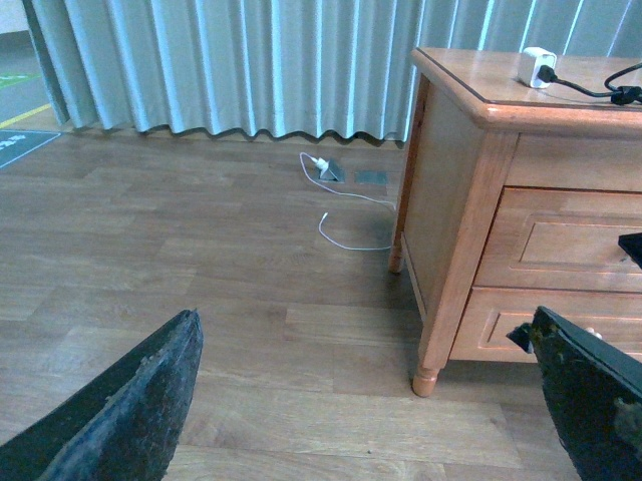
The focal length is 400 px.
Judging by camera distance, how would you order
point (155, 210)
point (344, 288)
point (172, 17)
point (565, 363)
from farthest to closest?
point (172, 17), point (155, 210), point (344, 288), point (565, 363)

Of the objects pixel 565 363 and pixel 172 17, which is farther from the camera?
pixel 172 17

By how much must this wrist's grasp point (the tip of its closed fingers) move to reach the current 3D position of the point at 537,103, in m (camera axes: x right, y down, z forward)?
(0.213, -0.167, 0.304)

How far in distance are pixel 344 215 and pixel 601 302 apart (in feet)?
2.535

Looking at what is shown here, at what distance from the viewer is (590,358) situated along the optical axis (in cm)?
8.0

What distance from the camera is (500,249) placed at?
50.6cm

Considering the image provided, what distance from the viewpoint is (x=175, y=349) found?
0.084 metres

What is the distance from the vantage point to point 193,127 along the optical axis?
177.3 centimetres

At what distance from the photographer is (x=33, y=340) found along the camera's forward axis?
0.787 metres

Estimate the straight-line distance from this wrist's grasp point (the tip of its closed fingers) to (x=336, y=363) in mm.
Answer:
691

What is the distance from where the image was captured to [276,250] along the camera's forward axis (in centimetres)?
107.1

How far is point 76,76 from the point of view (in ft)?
5.456

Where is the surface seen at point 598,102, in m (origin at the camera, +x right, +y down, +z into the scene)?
(0.293, -0.151, 0.418)

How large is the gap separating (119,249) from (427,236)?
803 mm

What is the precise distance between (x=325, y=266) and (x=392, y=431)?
18.19 inches

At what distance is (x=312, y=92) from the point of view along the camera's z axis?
166.0 cm

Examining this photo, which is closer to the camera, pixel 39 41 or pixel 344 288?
pixel 344 288

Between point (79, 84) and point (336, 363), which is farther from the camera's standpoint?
point (79, 84)

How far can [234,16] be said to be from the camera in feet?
4.965

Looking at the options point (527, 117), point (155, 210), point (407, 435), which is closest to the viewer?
point (527, 117)

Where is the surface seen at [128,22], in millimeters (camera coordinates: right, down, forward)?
(-741, -865, 1532)

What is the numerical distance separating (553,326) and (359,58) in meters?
1.693

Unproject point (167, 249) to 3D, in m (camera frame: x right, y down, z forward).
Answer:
(-0.407, 0.008, 1.058)

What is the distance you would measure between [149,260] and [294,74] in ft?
3.350

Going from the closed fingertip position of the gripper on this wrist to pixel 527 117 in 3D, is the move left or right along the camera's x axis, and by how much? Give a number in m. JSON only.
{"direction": "right", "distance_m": 0.199}

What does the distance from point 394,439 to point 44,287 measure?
2.754ft

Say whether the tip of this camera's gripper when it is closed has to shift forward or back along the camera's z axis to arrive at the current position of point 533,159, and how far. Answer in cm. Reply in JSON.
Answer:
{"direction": "forward", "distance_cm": 33.5}
